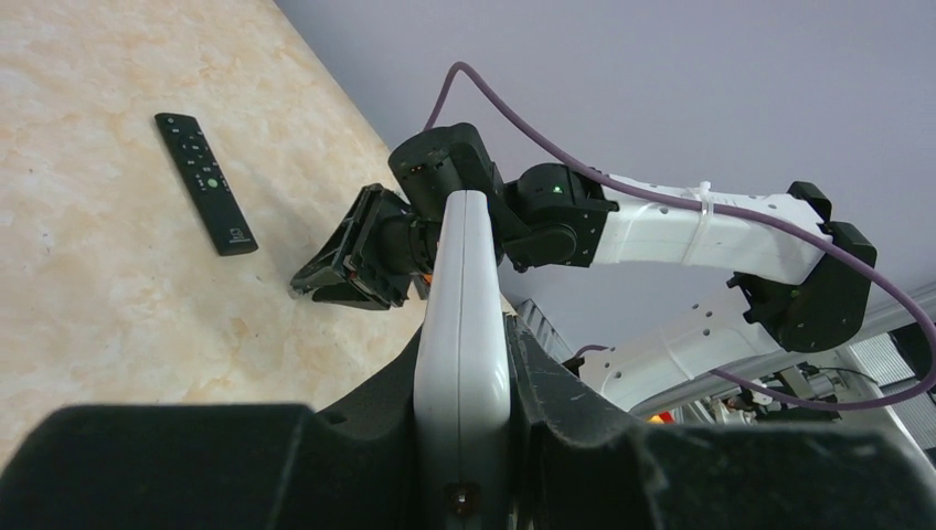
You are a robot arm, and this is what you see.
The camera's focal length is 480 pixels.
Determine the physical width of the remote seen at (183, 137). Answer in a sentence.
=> The true width of the remote seen at (183, 137) is 37 mm.
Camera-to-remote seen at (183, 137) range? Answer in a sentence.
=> The picture puts the remote seen at (183, 137) at a depth of 450 mm.
